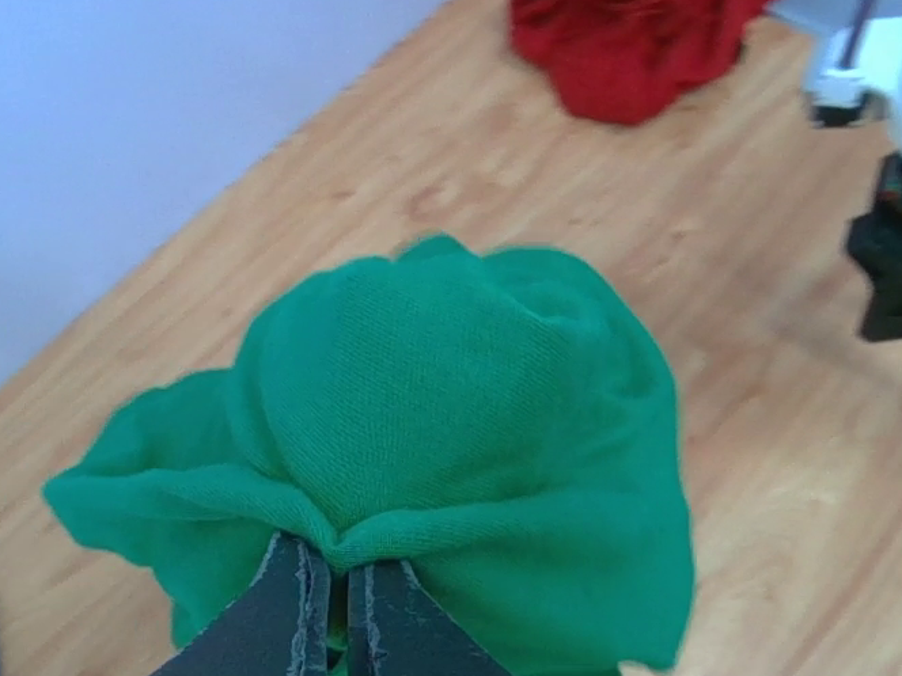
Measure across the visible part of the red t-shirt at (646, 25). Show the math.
Actual span ~ 20.5 cm
Opposite edges: (508, 25), (747, 25)
Span in the image = 747 - 508 = 239 px
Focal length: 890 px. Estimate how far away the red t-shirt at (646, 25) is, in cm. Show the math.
Distance from the camera = focal length * actual span / span in the image = 890 * 20.5 / 239 = 76.3 cm
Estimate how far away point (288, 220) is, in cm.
76.1
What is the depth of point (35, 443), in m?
0.688
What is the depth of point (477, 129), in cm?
78.4
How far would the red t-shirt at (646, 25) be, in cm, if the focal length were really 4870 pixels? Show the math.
Distance from the camera = focal length * actual span / span in the image = 4870 * 20.5 / 239 = 417.7 cm
